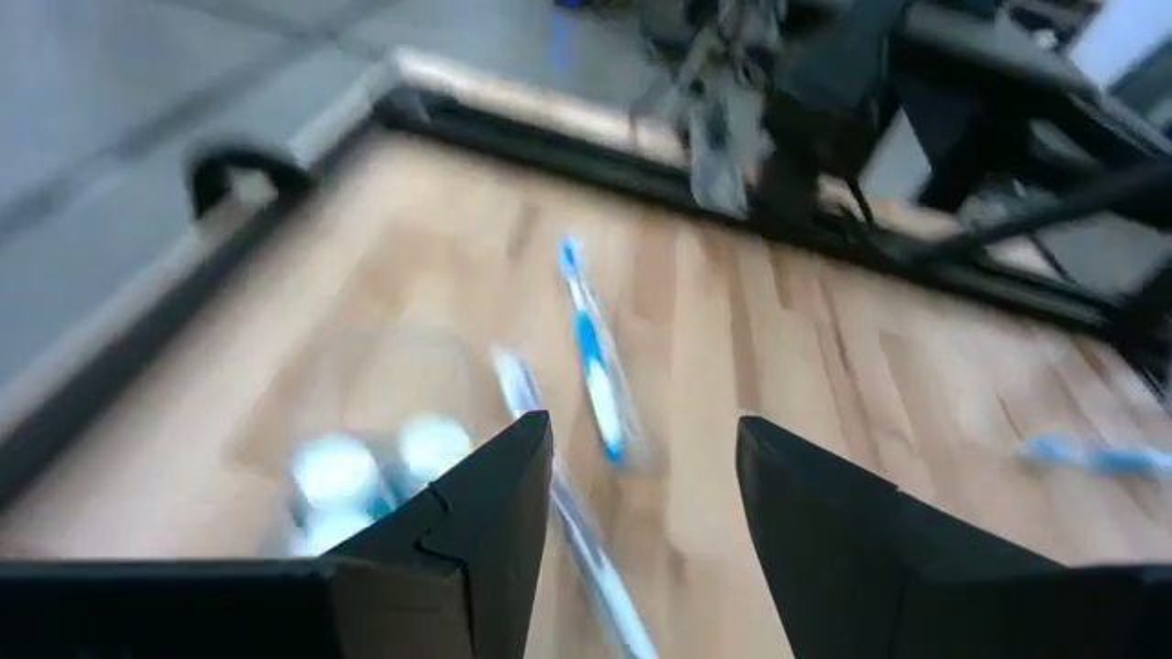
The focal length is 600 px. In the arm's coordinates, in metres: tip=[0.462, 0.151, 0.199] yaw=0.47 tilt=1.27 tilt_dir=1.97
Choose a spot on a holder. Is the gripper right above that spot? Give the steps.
Holder: pixel (345, 480)
Spot straight below the gripper: below the picture
Error right in the picture ≈ -0.069 m
Error up in the picture ≈ 0.039 m
Picture right, in the arm's axes = (cos(yaw), sin(yaw)) = (cos(0.47), sin(0.47)) = (0.892, 0.453)
Picture up, in the arm's axes = (-sin(yaw), cos(yaw)) = (-0.453, 0.892)
Move = error right · picture right + error up · picture up = -0.069 · (0.892, 0.453) + 0.039 · (-0.453, 0.892) = (-0.079, 0.004) m
Target = tip + move = (0.462, 0.151) + (-0.079, 0.004) = (0.383, 0.155) m
Distance to move = √((-0.079)² + 0.004²) = 0.079 m
Lined up (within 0.02 m)? 0.079 ≥ 0.02, so no
